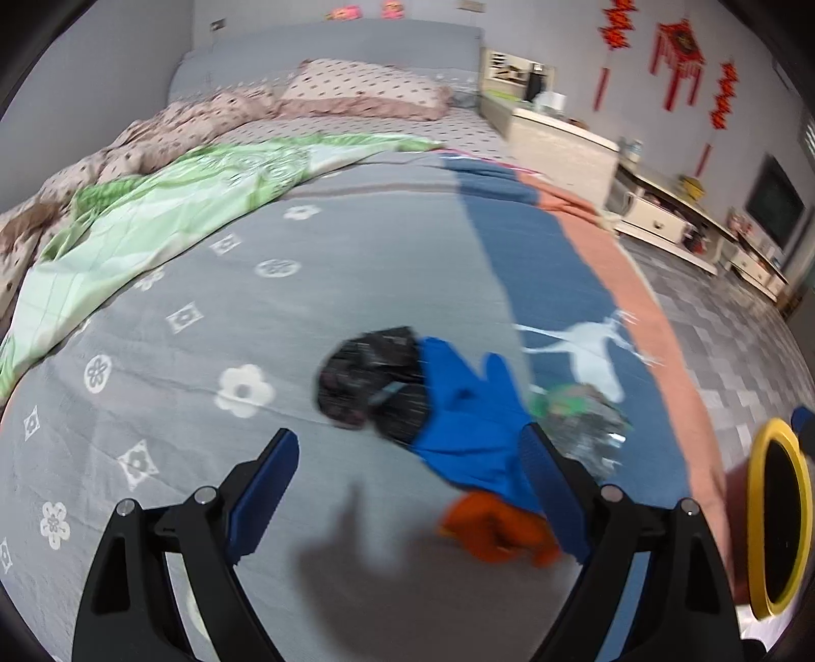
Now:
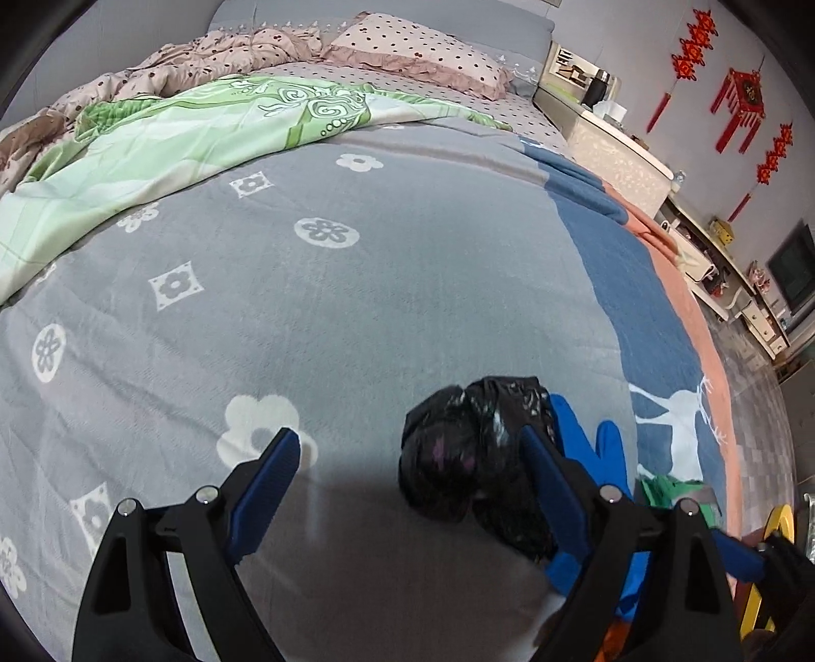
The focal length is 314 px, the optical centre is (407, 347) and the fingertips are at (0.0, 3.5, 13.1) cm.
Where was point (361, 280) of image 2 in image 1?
[301, 293]
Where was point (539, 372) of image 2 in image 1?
[429, 327]
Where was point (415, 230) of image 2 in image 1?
[340, 253]
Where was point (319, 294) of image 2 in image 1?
[273, 306]
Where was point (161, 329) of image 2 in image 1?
[179, 343]
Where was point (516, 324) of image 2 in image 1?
[415, 300]
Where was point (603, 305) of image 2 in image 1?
[497, 272]
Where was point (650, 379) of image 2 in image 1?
[543, 318]
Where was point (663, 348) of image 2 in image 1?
[563, 293]
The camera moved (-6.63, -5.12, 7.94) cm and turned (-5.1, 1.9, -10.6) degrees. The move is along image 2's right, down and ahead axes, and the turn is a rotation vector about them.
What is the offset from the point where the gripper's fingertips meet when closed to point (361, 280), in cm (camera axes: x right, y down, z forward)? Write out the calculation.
In image 1: (301, 293)
Lens distortion: too large to triangulate
Depth by eye ≈ 18.8 cm
Right of the camera = (x − centre x) × depth ÷ focal length = (361 − 407) × 18.8 ÷ 314 = -2.8 cm
Down from the camera = (y − centre y) × depth ÷ focal length = (280 − 347) × 18.8 ÷ 314 = -4.0 cm
From the fingertips = (right, down, depth) − fingertips = (-2.8, -4.0, 18.8) − (0.0, 3.5, 13.1) = (-2.8, -7.5, 5.7) cm
Between the fingers? no
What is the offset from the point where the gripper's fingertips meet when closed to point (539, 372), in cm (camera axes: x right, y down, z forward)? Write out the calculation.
In image 1: (429, 327)
Lens distortion: too large to triangulate
Depth by eye ≈ 17.8 cm
Right of the camera ≈ 8.0 cm
Down from the camera ≈ 1.5 cm
From the fingertips = (right, down, depth) − fingertips = (8.0, 1.5, 17.8) − (0.0, 3.5, 13.1) = (8.0, -2.0, 4.7) cm
Between the fingers? no
